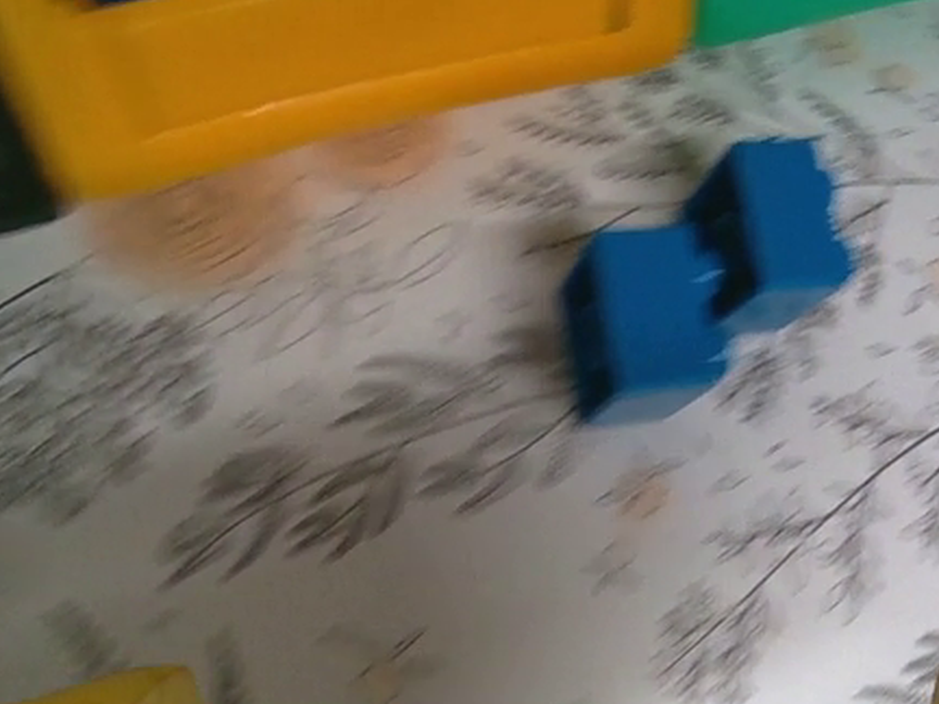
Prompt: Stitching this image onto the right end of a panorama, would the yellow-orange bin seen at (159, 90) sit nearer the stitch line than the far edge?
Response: Yes

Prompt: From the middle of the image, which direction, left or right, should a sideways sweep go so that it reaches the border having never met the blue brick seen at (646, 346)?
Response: Left

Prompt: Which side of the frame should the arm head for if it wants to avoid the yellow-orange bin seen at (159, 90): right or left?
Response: Right

